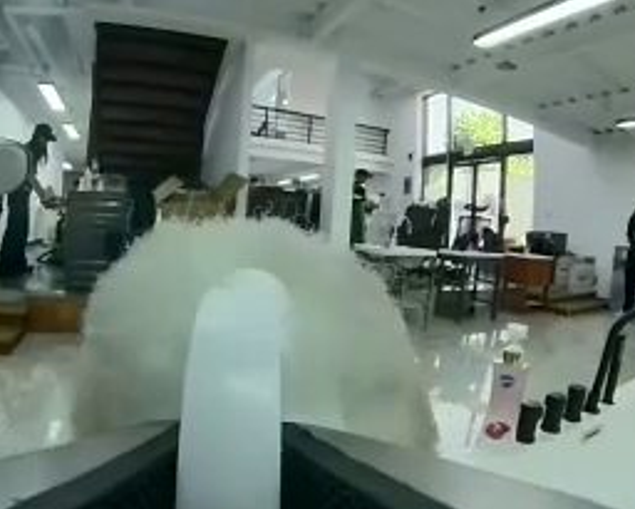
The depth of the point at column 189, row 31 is 300cm.
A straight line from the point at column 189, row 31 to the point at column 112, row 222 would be 191cm long.
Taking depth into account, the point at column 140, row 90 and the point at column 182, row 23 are 112cm apart.
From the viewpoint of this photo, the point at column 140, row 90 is 362cm away.
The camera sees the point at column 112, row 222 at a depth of 287cm.
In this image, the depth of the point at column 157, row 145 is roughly 438cm.
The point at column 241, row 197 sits 334cm from the camera.
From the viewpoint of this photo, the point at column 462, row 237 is 532cm away.
